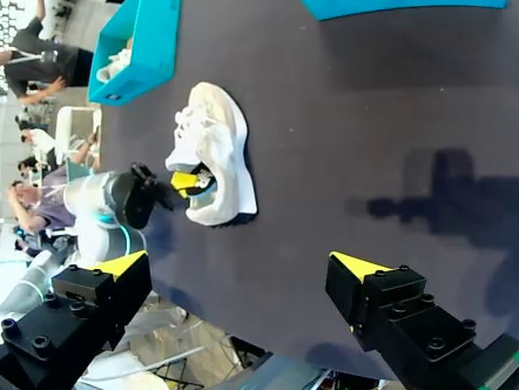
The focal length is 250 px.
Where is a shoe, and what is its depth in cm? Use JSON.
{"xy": [211, 125], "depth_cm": 42.2}
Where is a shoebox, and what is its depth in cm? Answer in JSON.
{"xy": [143, 25], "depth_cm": 54.0}
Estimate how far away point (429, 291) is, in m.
0.25
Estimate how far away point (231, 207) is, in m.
0.42
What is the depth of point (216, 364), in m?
1.62
